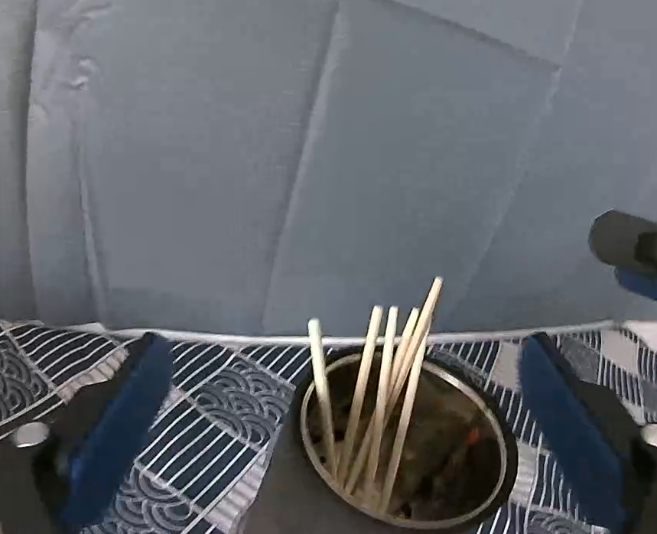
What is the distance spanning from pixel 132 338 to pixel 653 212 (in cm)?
61.7

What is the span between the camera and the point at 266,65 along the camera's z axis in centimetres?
28.6

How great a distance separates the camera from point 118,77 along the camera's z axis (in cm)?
26.6

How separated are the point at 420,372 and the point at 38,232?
0.29 meters

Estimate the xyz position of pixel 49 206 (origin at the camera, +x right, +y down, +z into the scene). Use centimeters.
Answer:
(-20.9, -3.9, 30.6)

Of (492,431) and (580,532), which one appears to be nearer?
(492,431)

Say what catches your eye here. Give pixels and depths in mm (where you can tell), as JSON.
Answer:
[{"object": "chopsticks", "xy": [383, 385], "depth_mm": 226}, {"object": "metal holder", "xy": [406, 458]}]

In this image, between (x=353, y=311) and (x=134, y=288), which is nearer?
(x=134, y=288)

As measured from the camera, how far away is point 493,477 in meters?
0.19

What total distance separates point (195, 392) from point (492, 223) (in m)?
0.31

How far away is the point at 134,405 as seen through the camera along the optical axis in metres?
0.10

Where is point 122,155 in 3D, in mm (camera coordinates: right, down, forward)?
(-144, -74, 299)

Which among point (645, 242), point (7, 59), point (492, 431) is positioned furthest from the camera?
point (7, 59)

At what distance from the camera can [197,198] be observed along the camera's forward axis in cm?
33.4

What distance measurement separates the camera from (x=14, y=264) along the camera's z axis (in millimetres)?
325

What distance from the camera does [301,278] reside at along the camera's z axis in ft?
1.33

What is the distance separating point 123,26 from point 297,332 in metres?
0.31

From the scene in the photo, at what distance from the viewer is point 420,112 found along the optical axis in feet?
1.10
